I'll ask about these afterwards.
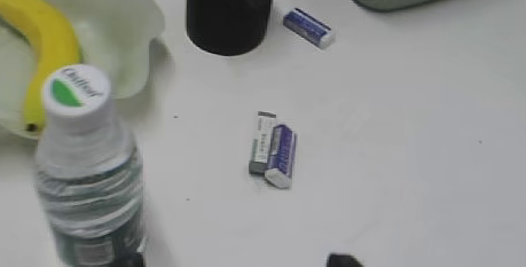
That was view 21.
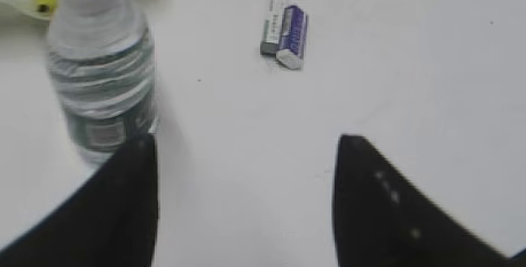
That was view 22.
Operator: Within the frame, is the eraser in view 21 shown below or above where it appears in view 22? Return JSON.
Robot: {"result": "below"}
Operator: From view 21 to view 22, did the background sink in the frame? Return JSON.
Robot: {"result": "no"}
